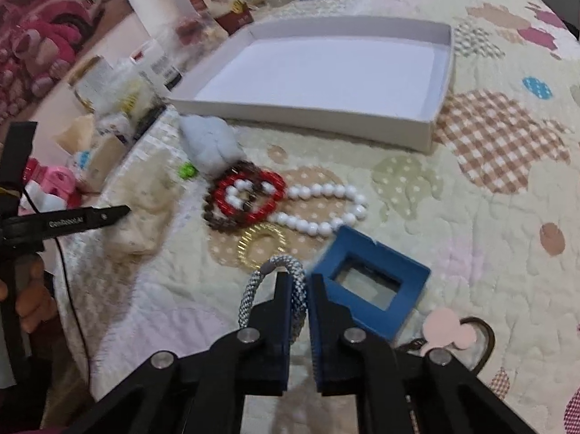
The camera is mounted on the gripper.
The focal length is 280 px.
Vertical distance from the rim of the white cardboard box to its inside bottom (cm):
3 centimetres
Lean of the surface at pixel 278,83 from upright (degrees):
89 deg
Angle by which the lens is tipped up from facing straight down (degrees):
35 deg
